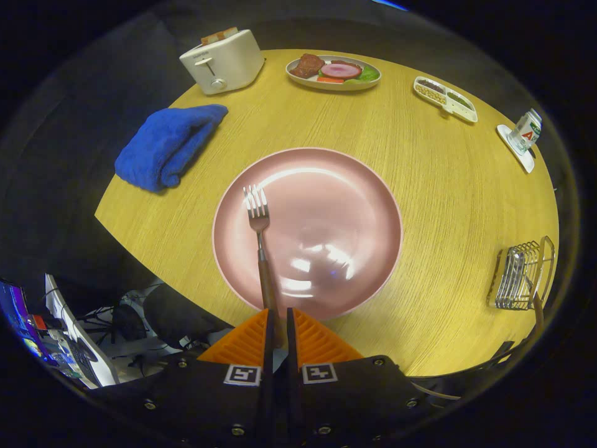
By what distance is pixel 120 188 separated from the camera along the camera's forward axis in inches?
11.19

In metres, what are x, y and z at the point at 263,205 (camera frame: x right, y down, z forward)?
(-0.039, -0.024, 0.227)

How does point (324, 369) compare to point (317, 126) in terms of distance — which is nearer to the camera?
point (324, 369)

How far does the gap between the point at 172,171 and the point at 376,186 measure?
0.264 m

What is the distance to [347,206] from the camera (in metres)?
0.218

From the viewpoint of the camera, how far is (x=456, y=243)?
19.4 centimetres

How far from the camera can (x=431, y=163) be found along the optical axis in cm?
23.8

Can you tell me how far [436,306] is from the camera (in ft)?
0.560

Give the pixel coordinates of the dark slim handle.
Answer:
[259, 243]

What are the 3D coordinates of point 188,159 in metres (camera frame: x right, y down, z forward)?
(-0.157, -0.109, 0.251)

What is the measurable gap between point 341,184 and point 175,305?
0.616 metres

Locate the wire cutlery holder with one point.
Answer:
(522, 274)

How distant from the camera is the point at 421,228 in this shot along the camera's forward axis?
20.7cm

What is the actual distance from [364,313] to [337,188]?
0.518 ft

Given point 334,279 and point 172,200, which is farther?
point 172,200

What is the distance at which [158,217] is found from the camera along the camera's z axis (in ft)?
0.809

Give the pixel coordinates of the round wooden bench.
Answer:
(438,180)

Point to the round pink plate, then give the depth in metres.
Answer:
(369, 205), 0.215 metres

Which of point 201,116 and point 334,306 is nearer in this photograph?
point 334,306

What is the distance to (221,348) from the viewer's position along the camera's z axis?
0.269ft

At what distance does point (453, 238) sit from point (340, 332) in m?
0.182
